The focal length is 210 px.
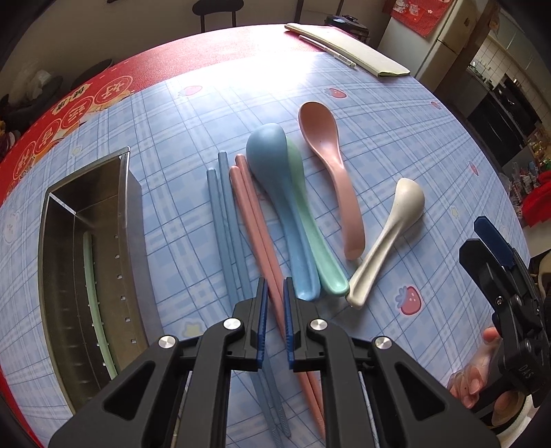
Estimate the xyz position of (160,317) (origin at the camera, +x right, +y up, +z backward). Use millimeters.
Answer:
(-76, -60, -119)

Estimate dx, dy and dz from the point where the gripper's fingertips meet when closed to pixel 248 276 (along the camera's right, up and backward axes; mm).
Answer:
(-16, 4, -5)

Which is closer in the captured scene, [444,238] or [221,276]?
[221,276]

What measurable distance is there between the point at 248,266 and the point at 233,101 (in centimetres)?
17.5

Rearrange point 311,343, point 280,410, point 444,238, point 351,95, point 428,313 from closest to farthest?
point 311,343
point 280,410
point 428,313
point 444,238
point 351,95

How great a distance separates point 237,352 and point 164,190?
0.14m

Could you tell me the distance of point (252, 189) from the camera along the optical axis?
15.3 cm

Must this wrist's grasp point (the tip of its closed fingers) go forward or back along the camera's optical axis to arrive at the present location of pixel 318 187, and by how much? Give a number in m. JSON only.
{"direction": "forward", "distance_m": 0.037}

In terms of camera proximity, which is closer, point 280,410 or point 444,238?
point 280,410

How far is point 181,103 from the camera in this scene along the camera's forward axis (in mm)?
191

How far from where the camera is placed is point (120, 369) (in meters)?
0.10

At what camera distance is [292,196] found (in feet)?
0.48

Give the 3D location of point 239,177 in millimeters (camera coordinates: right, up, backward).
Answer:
(-26, 39, -154)

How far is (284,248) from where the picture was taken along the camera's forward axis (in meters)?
0.15

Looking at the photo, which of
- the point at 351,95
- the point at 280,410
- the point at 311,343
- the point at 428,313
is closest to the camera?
the point at 311,343

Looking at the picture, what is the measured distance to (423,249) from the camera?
159 mm

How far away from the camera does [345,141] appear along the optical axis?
0.19 meters

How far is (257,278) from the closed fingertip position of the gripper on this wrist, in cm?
1.2

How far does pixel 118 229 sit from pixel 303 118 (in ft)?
0.56

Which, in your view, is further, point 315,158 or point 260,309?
point 315,158

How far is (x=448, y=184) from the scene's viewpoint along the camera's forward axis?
0.648ft

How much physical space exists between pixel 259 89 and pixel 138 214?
0.622 feet

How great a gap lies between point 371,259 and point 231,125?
0.17 meters

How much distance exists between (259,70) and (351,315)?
0.30 meters

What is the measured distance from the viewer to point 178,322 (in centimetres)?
12.0

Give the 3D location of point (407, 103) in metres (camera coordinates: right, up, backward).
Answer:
(0.224, 0.210, -0.255)

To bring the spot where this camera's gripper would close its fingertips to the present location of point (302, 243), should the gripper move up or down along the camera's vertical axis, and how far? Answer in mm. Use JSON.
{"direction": "up", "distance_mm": 26}
